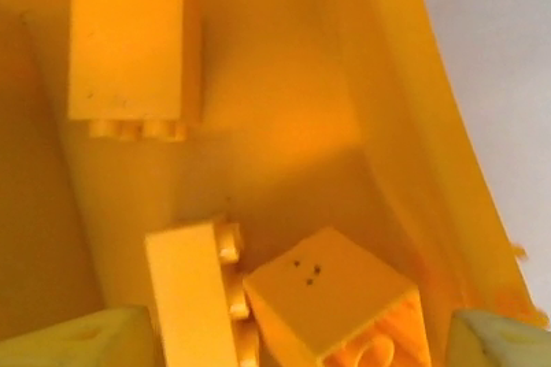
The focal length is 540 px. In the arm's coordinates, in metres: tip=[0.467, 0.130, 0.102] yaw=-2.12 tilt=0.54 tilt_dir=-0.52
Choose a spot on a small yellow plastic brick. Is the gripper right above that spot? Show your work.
Small yellow plastic brick: pixel (339, 317)
Going straight down, the gripper lands at: (303, 281)
Offset right in the picture ≈ 0.009 m
Offset up in the picture ≈ -0.007 m
Picture right, in the arm's axes = (cos(yaw), sin(yaw)) = (cos(-2.12), sin(-2.12)) = (-0.522, -0.853)
Picture up, in the arm's axes = (-sin(yaw), cos(yaw)) = (0.853, -0.522)
Move = offset right × picture right + offset up × picture up = 0.009 × (-0.522, -0.853) + (-0.007) × (0.853, -0.522) = (-0.011, -0.004) m
New position = tip + move = (0.467, 0.130) + (-0.011, -0.004) = (0.456, 0.126) m
Length of the move = √((-0.011)² + (-0.004)²) = 0.012 m
Lined up (within 0.02 m)? 0.012 < 0.02, so yes
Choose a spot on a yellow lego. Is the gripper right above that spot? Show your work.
Yellow lego: pixel (210, 341)
Going straight down, the gripper lands at: (303, 281)
Offset right in the picture ≈ -0.025 m
Offset up in the picture ≈ -0.017 m
Picture right, in the arm's axes = (cos(yaw), sin(yaw)) = (cos(-2.12), sin(-2.12)) = (-0.522, -0.853)
Picture up, in the arm's axes = (-sin(yaw), cos(yaw)) = (0.853, -0.522)
Move = offset right × picture right + offset up × picture up = -0.025 × (-0.522, -0.853) + (-0.017) × (0.853, -0.522) = (-0.001, 0.030) m
New position = tip + move = (0.467, 0.130) + (-0.001, 0.030) = (0.466, 0.160) m
Length of the move = √((-0.001)² + 0.030²) = 0.030 m
Lined up (within 0.02 m)? 0.030 ≥ 0.02, so no
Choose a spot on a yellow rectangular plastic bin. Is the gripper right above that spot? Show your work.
Yellow rectangular plastic bin: pixel (10, 221)
Going straight down, the gripper lands at: (303, 281)
Offset right in the picture ≈ -0.075 m
Offset up in the picture ≈ 0.015 m
Picture right, in the arm's axes = (cos(yaw), sin(yaw)) = (cos(-2.12), sin(-2.12)) = (-0.522, -0.853)
Picture up, in the arm's axes = (-sin(yaw), cos(yaw)) = (0.853, -0.522)
Move = offset right × picture right + offset up × picture up = -0.075 × (-0.522, -0.853) + 0.015 × (0.853, -0.522) = (0.052, 0.056) m
New position = tip + move = (0.467, 0.130) + (0.052, 0.056) = (0.519, 0.186) m
Length of the move = √(0.052² + 0.056²) = 0.076 m
Lined up (within 0.02 m)? 0.076 ≥ 0.02, so no
